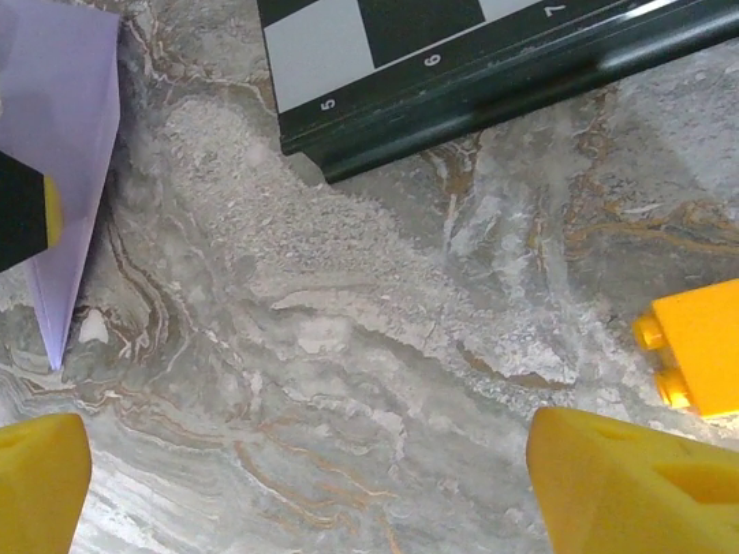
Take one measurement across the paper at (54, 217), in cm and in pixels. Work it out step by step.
Physical size ≈ 22.0 cm
Endpoints: (51, 3), (57, 368)
Size in pixels = √((57 − 51)² + (368 − 3)²) = 365 px
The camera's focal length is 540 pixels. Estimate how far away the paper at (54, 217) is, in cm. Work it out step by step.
Depth = focal length × physical size ÷ size in pixels = 540 × 22.0 ÷ 365 = 32.5 cm
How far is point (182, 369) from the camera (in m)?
0.250
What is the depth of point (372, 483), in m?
0.199
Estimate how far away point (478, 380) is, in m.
0.190
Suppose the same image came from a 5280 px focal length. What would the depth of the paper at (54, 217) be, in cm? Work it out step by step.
Depth = focal length × physical size ÷ size in pixels = 5280 × 22.0 ÷ 365 = 318.2 cm
